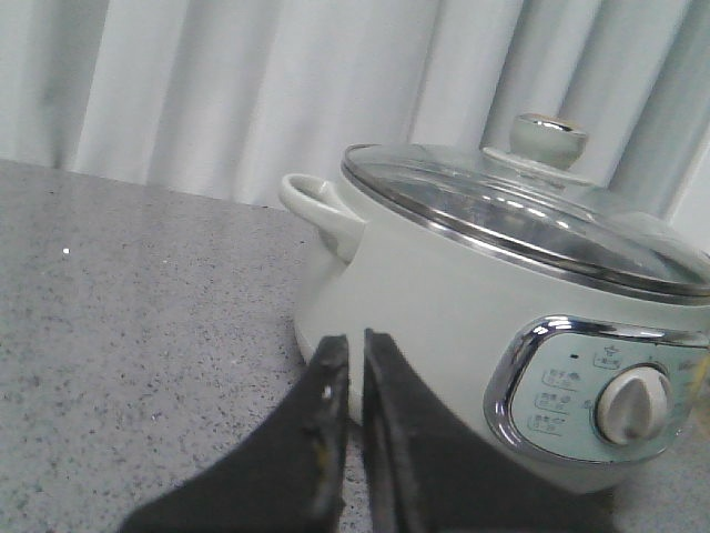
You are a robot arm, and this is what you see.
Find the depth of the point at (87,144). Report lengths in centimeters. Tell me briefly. Close to 59.7 cm.
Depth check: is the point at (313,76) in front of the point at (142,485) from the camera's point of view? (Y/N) N
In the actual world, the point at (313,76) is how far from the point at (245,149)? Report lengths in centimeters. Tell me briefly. roughly 11.9 cm
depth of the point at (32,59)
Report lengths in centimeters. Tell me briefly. I'd estimate 55.2 cm.
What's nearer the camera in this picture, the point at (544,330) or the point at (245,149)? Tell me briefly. It's the point at (544,330).
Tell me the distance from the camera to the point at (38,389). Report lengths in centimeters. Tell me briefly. About 28.8 cm from the camera.
